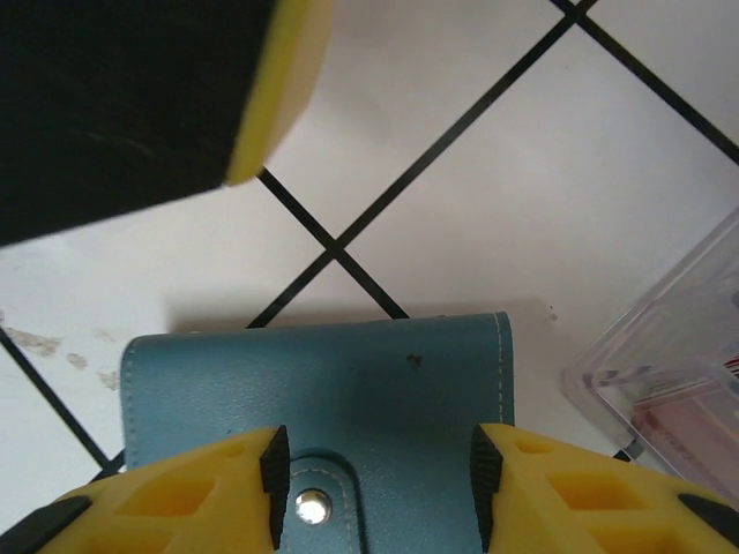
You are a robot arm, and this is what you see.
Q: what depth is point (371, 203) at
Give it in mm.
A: I'd say 139 mm.
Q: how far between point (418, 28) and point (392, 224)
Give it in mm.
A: They're about 62 mm apart.
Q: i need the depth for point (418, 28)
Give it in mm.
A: Close to 140 mm.
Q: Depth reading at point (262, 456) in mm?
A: About 78 mm from the camera.
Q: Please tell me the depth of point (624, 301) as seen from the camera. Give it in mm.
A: It's roughly 129 mm from the lens.
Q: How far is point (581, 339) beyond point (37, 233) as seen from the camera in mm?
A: 80 mm behind.
